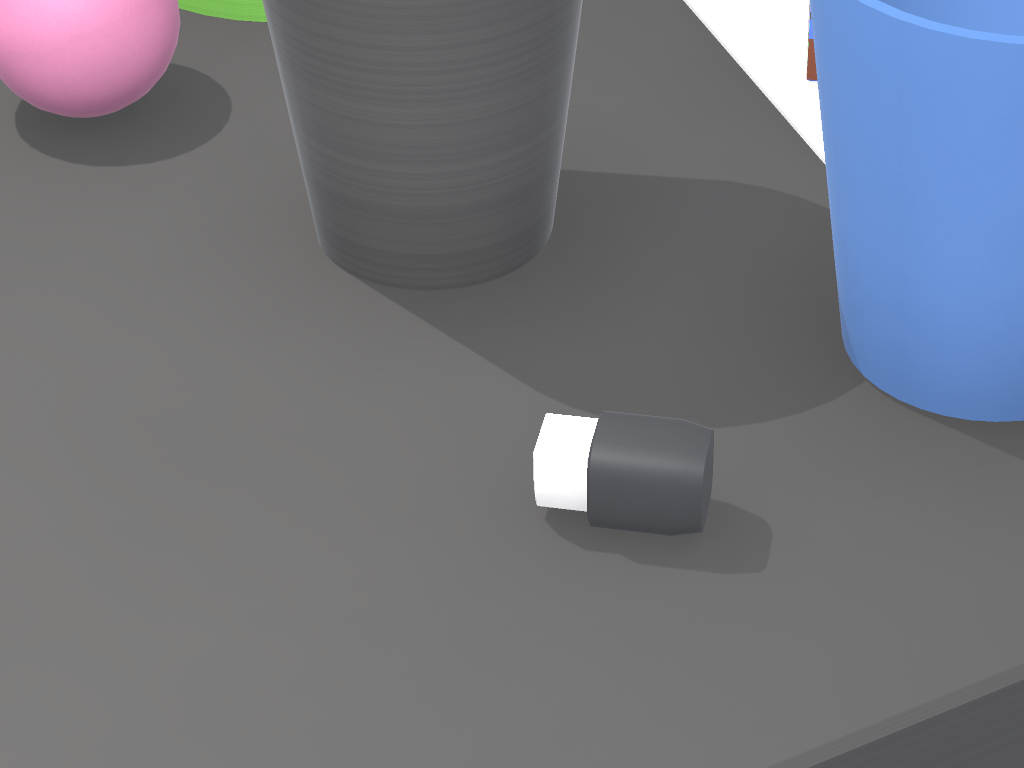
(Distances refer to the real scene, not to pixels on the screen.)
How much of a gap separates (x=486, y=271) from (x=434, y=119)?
47 millimetres

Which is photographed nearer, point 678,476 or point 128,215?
point 678,476

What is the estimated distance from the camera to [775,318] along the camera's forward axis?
1.797 feet

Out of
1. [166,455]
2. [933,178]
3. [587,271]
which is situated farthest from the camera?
[587,271]

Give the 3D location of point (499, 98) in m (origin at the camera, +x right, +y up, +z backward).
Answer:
(-0.003, 0.061, -0.527)

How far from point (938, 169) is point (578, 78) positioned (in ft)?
0.582

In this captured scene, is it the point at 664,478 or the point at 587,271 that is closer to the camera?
the point at 664,478

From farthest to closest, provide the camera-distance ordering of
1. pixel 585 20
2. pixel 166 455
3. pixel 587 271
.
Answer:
pixel 585 20 → pixel 587 271 → pixel 166 455

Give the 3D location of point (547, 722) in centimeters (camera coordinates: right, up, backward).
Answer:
(0.6, -6.1, -44.8)

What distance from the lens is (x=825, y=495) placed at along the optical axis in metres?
0.498

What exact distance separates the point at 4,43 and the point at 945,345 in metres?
0.242

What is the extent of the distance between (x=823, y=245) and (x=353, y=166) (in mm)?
112

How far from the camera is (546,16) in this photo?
52.2 centimetres

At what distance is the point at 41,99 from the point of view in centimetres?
60.5

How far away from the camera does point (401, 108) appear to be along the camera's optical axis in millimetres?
524

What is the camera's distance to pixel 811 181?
1.944 feet

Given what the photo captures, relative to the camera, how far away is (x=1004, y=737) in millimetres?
465

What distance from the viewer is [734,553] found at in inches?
19.08

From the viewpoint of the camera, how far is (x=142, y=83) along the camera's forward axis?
60.9 centimetres

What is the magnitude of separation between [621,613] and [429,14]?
130 mm

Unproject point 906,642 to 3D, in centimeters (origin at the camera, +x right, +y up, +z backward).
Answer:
(7.4, -4.8, -46.3)

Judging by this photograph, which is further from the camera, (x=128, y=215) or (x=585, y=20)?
(x=585, y=20)

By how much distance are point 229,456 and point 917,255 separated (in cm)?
14.6
